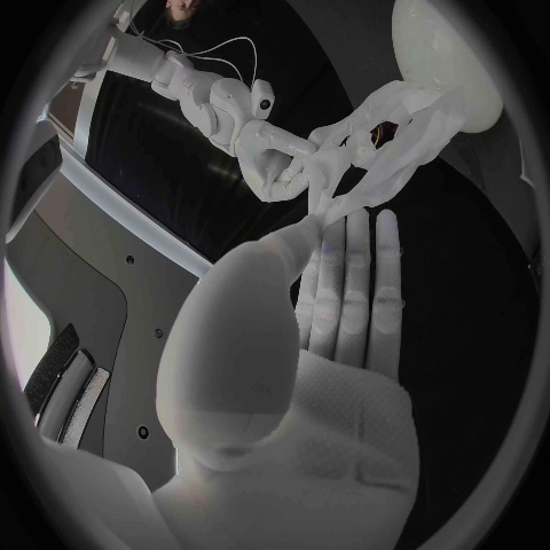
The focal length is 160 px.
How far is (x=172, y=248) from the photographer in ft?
4.231

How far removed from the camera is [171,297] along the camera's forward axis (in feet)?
3.784

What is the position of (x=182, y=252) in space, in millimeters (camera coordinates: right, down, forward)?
(-920, -190, 1361)

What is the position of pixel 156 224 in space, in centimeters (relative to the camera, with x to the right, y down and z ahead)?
(-116.4, -40.9, 121.5)

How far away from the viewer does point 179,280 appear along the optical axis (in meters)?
1.257

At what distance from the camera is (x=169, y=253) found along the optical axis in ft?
4.082

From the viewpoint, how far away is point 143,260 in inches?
40.50

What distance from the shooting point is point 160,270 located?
1139 mm

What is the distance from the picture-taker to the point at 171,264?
4.054ft

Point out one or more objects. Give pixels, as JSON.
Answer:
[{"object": "mask", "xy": [384, 160]}, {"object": "balloon", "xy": [448, 63]}]

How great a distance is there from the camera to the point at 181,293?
4.070 ft
